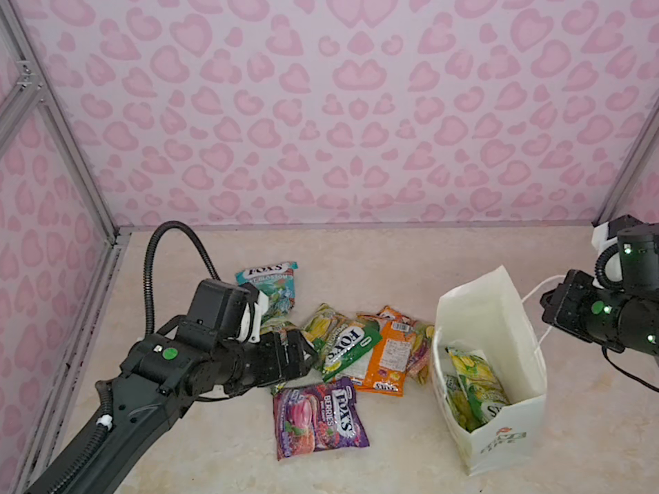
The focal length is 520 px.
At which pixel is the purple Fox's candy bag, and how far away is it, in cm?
(308, 417), 88.8 cm
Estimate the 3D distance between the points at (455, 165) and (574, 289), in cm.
62.5
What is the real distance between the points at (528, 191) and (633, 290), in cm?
76.7
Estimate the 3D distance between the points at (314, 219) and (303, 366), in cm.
61.5
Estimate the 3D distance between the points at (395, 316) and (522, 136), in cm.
46.4
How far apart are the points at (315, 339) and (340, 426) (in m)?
0.172
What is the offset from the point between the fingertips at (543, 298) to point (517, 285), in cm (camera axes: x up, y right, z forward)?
1.5, -1.1, 6.2
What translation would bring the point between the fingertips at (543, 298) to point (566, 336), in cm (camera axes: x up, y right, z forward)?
-4.0, -0.4, -7.5
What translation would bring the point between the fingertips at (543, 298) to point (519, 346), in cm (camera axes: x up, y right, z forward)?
-7.2, -0.8, 6.5
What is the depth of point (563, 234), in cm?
123.4
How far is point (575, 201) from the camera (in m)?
1.231
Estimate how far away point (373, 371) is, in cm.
95.0
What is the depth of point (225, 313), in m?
0.604
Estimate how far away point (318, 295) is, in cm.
110.3
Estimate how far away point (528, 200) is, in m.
1.223
